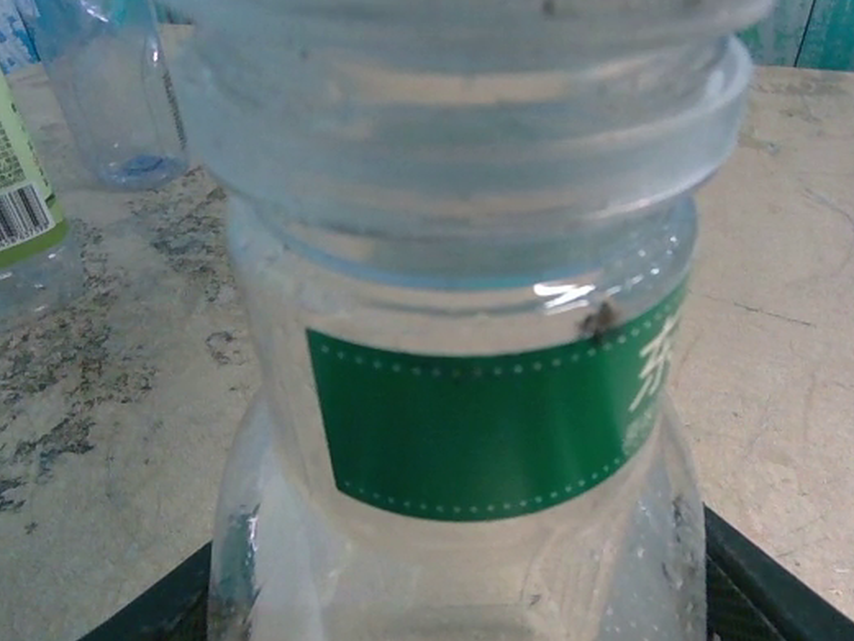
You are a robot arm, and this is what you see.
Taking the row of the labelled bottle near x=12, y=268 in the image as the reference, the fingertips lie below it.
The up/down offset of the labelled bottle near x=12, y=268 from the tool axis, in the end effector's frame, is 2.1 centimeters down.
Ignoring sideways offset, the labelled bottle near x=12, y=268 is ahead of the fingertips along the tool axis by 15.2 centimeters.
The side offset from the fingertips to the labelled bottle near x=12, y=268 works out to 17.6 centimeters to the left.
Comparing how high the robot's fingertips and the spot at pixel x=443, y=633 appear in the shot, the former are higher.
